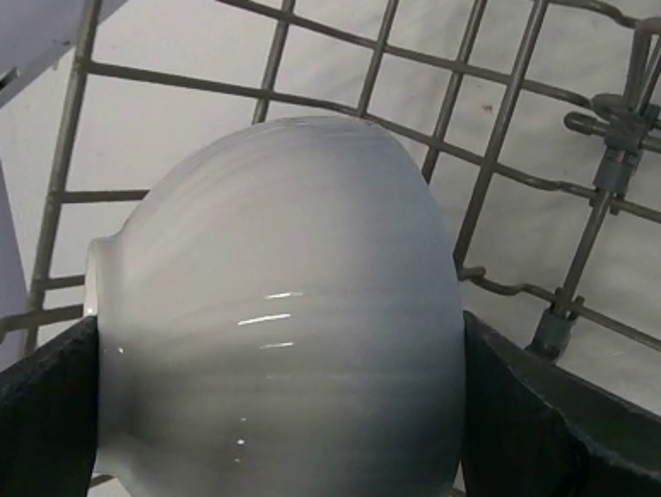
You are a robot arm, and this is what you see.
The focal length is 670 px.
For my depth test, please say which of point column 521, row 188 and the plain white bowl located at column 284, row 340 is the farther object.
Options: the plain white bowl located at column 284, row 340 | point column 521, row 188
point column 521, row 188
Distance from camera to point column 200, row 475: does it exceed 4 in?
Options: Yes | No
Yes
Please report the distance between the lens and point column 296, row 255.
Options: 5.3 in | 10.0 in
5.3 in
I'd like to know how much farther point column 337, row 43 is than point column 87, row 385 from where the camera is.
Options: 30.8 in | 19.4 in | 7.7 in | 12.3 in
7.7 in
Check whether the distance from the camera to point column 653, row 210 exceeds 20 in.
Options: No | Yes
No
